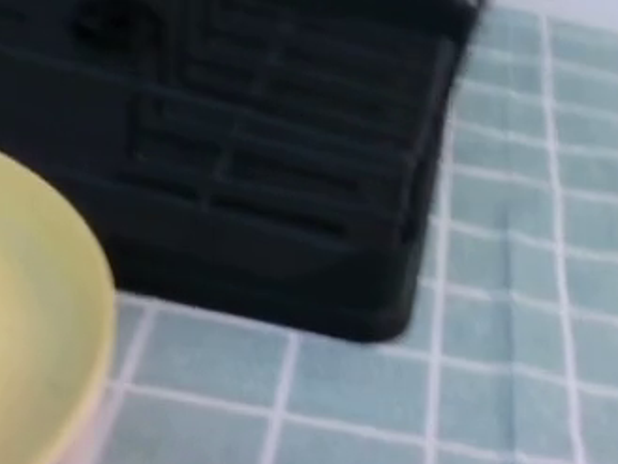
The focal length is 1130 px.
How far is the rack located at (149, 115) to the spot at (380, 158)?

About 9.7 cm.

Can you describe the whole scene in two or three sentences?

A black plastic rack or tray with ridges and slots rests on a pale green surface with a white grid pattern. Part of a round yellow dish is visible at the left edge. The image is somewhat blurry.

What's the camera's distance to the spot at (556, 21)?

63.9 cm from the camera.

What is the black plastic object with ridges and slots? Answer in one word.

Rack

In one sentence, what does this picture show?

It shows a blurry close view of a black slotted plastic rack and part of a yellow round dish on a light green surface with white grid lines.

